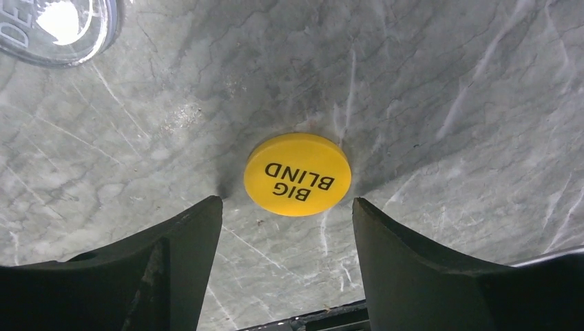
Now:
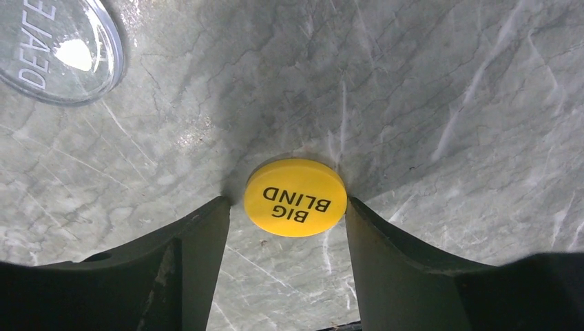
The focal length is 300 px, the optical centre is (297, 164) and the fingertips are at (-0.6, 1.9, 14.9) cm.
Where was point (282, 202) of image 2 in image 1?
[284, 179]
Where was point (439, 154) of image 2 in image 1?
[444, 131]
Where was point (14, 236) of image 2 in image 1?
out of view
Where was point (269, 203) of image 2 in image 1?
[271, 180]
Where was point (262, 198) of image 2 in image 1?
[263, 175]
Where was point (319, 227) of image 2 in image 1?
[320, 206]
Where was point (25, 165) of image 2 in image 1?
[4, 136]
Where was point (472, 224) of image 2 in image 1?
[470, 205]
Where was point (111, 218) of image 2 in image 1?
[99, 196]
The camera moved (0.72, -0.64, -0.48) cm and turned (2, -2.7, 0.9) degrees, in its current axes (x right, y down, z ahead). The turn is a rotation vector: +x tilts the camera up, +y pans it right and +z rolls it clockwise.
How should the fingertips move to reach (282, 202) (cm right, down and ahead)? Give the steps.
In image 1: (284, 179)
Lens distortion: small, but the point shifts too little to triangulate reliably
Depth ≈ 14.2 cm
Right of the camera = (x - centre x) · depth / focal length = (282 - 297) · 14.2 / 300 = -0.7 cm
Down from the camera = (y - centre y) · depth / focal length = (202 - 164) · 14.2 / 300 = 1.8 cm
Offset = (right, down, depth) - fingertips = (-0.7, 1.8, 14.2) - (-0.6, 1.9, 14.9) = (-0.1, -0.1, -0.7) cm
Between the fingers? yes
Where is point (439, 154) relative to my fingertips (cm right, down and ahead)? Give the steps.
In image 1: (444, 131)
Lens distortion: small
Without the rotation = (444, 131) rotated by (-2, 2.7, -0.9) degrees = (461, 138)
Shift in x = 461 - 439 = 22 px
Pixels from centre = 461 - 297 = 164 px
Depth = (focal length · move right - pixels from centre · move ahead) / shift = (300 · 0.72 - 164 · (-0.48)) / 22 = (216 - (-78.72)) / 22 = 294.72 / 22 = 13.4 cm
Right of the camera = (x - centre x) · depth / focal length = (439 - 297) · 13.4 / 300 = 6.3 cm
Down from the camera = (y - centre y) · depth / focal length = (154 - 164) · 13.4 / 300 = -0.4 cm
Offset = (right, down, depth) - fingertips = (6.3, -0.4, 13.4) - (-0.6, 1.9, 14.9) = (6.9, -2.3, -1.5) cm
Between the fingers? no
